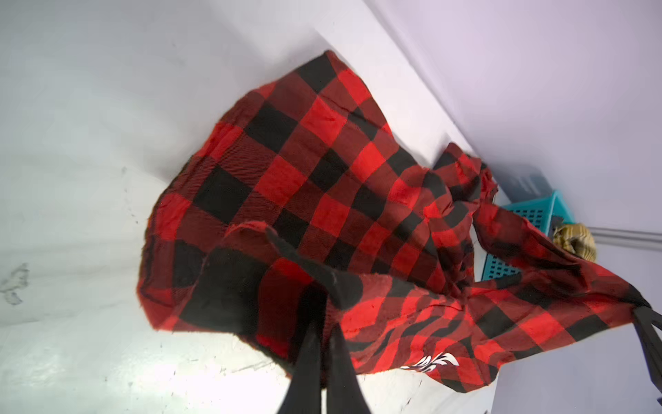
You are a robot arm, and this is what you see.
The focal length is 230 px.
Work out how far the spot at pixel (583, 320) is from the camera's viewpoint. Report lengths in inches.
approximately 11.7 inches
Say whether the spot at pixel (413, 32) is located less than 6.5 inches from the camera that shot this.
nope
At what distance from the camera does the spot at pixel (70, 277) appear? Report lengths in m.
approximately 0.169 metres
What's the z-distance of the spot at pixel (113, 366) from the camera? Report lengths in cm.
approximately 18.4 centimetres
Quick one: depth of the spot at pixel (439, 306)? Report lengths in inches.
approximately 11.0 inches
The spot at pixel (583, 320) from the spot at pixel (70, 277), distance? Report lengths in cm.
approximately 53.9 centimetres
